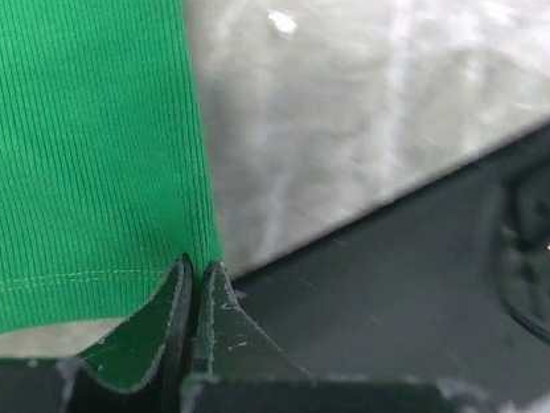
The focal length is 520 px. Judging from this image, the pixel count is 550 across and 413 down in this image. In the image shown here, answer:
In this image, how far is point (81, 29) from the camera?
0.467 ft

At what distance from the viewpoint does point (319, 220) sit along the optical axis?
7.45 inches

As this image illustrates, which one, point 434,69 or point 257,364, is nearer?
point 257,364

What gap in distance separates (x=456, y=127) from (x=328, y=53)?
0.205ft

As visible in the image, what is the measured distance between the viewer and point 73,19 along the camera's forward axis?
0.141 metres

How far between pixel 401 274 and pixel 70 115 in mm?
136

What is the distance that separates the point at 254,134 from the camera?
0.565ft

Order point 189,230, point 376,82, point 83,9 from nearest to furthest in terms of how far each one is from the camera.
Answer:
point 83,9, point 189,230, point 376,82

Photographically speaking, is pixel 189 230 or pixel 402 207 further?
pixel 402 207

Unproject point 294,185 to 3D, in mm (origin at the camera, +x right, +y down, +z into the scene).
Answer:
(6, -7, 182)

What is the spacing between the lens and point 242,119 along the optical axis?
16.9 centimetres

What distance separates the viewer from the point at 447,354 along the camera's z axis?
0.225 meters

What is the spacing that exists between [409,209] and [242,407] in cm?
18.0

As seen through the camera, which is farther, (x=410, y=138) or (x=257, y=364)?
(x=410, y=138)

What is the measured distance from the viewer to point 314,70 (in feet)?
0.579

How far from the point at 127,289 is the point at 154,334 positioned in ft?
0.248

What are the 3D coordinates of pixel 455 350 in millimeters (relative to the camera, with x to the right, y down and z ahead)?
(76, 61, 227)

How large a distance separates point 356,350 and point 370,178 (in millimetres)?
67

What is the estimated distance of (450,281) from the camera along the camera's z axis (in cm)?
21.8

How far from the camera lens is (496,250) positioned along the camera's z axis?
22.5 centimetres

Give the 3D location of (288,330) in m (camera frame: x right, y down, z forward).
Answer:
(0.005, 0.046, 0.191)

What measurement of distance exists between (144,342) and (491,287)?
18.2 cm

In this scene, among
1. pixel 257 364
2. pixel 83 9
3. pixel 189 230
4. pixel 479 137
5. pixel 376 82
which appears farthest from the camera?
pixel 479 137
